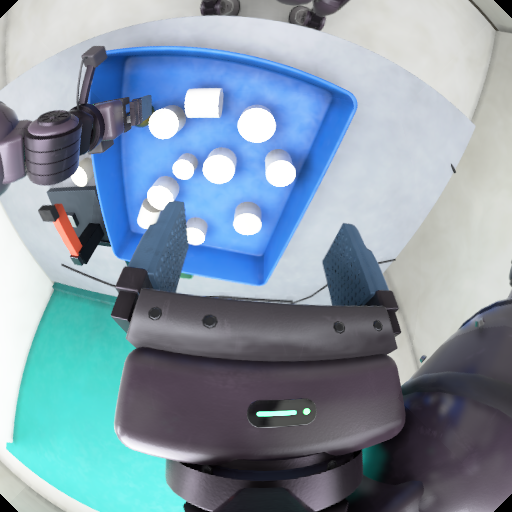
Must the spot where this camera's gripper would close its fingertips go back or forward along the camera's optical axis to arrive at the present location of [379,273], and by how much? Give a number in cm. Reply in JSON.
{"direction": "back", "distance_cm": 3.5}

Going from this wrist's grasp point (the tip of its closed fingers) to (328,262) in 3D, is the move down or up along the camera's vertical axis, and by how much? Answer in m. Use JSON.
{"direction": "down", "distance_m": 0.018}

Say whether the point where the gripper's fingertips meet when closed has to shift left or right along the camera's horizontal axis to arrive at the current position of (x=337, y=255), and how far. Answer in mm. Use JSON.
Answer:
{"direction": "right", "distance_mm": 47}

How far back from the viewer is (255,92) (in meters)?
0.320

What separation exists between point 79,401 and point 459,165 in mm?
2749

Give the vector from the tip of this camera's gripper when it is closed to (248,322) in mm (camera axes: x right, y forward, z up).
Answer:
(-6, -68, -34)

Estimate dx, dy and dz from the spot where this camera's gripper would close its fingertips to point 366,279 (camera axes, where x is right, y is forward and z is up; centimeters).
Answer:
(5.0, -3.8, -2.5)

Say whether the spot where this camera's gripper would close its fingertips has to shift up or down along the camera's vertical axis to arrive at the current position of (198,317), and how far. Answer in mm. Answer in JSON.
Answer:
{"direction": "down", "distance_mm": 32}

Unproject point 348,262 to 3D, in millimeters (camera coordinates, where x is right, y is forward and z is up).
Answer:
(52, 111, -4)

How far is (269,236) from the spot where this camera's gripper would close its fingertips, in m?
0.478

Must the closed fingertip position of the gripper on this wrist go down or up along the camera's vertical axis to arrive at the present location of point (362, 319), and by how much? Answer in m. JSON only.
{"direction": "down", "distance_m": 0.037}

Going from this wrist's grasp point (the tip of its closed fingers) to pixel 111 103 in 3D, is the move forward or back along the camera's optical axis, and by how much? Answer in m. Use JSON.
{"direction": "forward", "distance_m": 0.039}

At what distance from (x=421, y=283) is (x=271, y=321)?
186.7cm

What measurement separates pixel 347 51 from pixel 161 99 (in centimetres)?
38.5

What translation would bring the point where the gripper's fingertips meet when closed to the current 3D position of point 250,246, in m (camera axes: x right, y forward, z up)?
(-0.021, 0.507, 0.015)

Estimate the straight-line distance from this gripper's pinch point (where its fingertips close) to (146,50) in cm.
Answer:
33.5

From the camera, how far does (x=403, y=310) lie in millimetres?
1505

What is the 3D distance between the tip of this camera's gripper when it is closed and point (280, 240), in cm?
38.6

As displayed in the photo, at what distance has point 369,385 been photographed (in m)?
0.051

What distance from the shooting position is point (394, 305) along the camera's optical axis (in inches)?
3.21
